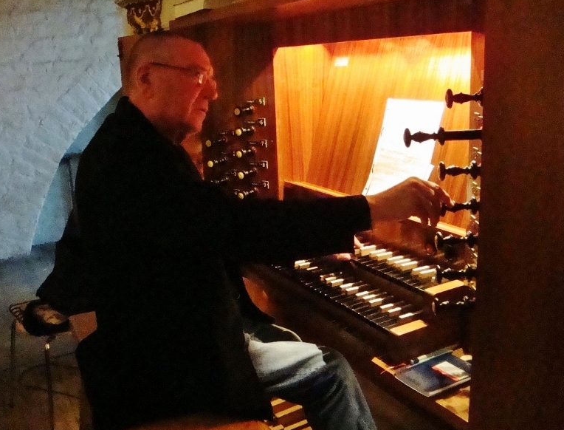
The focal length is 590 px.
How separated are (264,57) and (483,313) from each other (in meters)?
1.19

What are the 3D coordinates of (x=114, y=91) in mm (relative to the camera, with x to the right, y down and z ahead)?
(-1296, -953, 4575)

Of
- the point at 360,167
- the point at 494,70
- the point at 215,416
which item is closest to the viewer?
the point at 494,70

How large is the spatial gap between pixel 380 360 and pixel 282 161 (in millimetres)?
785

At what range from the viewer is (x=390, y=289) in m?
1.35

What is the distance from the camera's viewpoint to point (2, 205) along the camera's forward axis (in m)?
4.43

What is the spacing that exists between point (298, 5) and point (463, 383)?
96 centimetres

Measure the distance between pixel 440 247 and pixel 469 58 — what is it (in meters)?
0.52

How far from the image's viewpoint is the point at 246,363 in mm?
1388

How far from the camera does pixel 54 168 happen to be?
4.52 metres

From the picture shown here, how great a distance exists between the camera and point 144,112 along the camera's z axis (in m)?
1.42

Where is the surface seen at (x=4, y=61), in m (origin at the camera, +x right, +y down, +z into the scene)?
(-1.95, -1.08, 4.15)

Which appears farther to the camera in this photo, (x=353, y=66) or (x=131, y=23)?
(x=131, y=23)

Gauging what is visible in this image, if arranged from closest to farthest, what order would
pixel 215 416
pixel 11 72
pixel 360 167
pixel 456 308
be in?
pixel 456 308, pixel 215 416, pixel 360 167, pixel 11 72

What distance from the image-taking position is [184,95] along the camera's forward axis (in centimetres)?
145

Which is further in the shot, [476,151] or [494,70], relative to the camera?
[476,151]

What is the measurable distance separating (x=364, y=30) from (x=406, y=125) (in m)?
0.26

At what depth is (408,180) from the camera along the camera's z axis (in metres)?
1.18

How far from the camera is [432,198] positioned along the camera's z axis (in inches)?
45.7

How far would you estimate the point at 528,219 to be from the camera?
836 mm

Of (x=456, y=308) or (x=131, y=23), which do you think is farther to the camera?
(x=131, y=23)

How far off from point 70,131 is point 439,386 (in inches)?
153

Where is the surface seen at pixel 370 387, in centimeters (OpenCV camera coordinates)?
(29, 57, 195)
